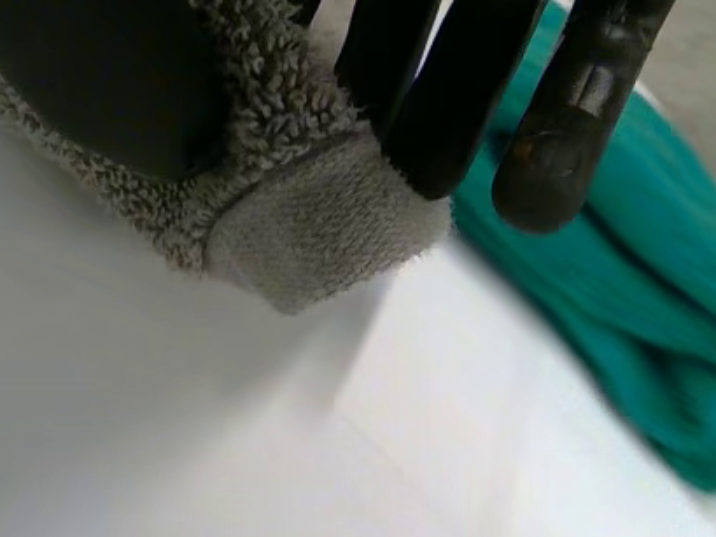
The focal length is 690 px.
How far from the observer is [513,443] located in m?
0.22

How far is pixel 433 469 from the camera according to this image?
189 mm

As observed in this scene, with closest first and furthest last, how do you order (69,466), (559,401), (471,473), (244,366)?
1. (69,466)
2. (244,366)
3. (471,473)
4. (559,401)

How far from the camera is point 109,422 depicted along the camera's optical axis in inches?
5.23

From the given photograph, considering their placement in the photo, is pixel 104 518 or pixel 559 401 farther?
pixel 559 401

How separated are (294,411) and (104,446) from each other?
4.8cm

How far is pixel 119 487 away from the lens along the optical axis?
130 mm

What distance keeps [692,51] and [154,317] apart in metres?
0.59

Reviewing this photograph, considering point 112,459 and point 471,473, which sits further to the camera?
point 471,473

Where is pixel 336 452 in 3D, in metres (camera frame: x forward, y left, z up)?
(0.169, 0.005, -0.044)

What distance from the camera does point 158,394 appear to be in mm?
142

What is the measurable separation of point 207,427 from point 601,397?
17.1cm

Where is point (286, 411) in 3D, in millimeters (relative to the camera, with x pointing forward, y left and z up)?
(164, 17, -33)

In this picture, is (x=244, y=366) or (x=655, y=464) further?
(x=655, y=464)

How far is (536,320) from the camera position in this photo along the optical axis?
0.839 feet

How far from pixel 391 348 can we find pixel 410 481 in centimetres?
3.6

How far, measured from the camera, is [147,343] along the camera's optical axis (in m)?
0.14

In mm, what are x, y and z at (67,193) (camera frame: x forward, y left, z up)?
(145, 62, 16)

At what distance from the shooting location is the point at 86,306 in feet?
0.46

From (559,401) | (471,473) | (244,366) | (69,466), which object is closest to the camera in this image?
(69,466)

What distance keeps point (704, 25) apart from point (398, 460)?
1.822ft

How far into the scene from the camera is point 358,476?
6.69 inches

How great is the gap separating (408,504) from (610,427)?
0.12 m
